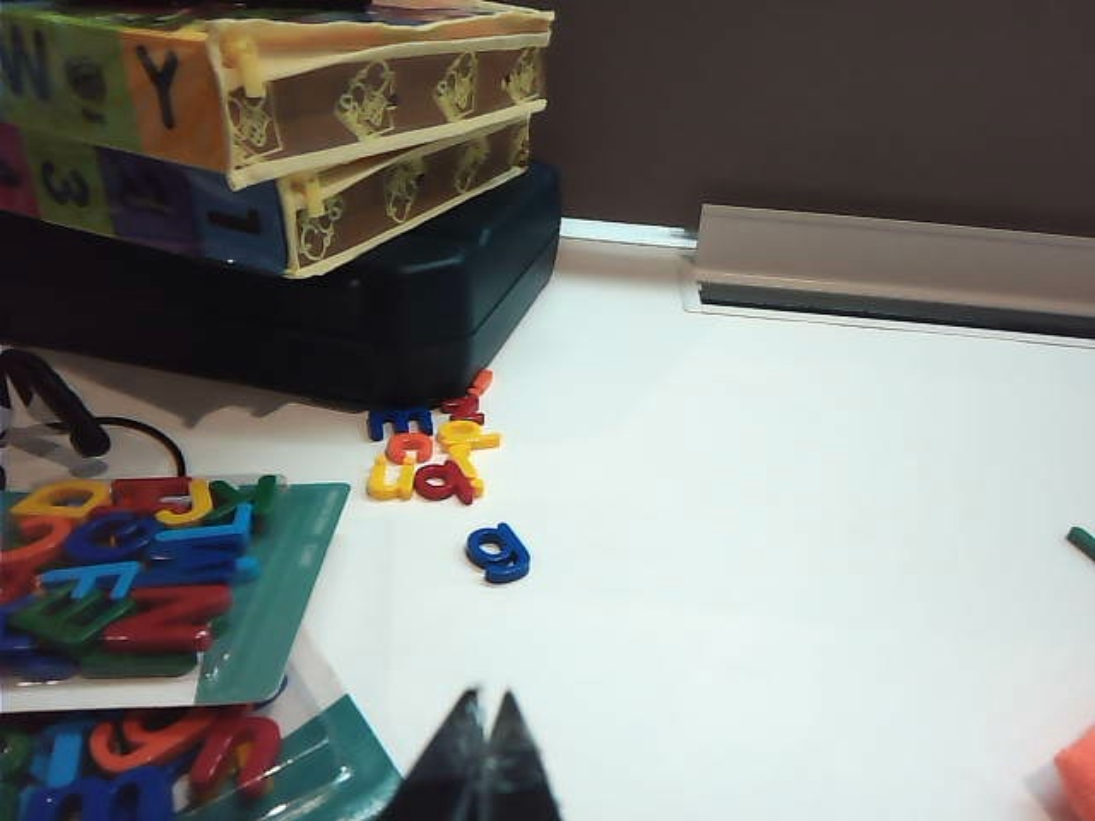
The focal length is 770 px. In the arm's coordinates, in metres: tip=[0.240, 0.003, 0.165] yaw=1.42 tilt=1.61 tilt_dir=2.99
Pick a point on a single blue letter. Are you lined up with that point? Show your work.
Single blue letter: at (498, 551)
Going straight down, the gripper lands: below the image
Error right in the image: about -0.016 m
Error up in the image: about 0.212 m
Image right, in the arm's axes = (cos(yaw), sin(yaw)) = (cos(1.42), sin(1.42)) = (0.150, 0.989)
Image up, in the arm's axes = (-sin(yaw), cos(yaw)) = (-0.989, 0.150)
Move = error right * image right + error up * image up = -0.016 * (0.150, 0.989) + 0.212 * (-0.989, 0.150) = (-0.212, 0.016) m
Target = tip + move = (0.240, 0.003) + (-0.212, 0.016) = (0.028, 0.019) m
Distance to move = sqrt((-0.212)^2 + 0.016^2) = 0.213 m
Lined up (within 0.02 m)? 0.213 >= 0.02, so no
